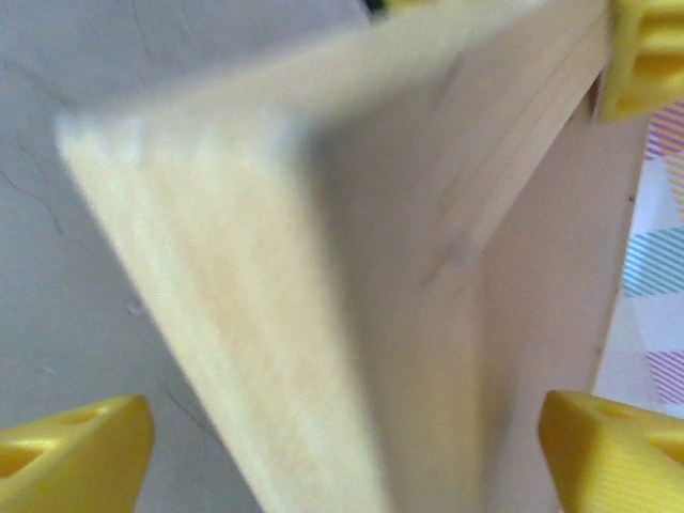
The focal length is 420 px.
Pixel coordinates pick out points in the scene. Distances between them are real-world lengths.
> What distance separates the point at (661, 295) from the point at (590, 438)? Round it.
59 centimeters
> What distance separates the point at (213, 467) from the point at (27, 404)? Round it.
7 centimeters
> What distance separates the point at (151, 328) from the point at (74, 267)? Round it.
3 centimeters
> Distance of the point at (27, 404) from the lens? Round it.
13 centimeters
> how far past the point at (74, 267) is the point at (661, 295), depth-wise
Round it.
39 centimeters
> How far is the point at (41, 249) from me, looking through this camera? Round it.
14 centimeters
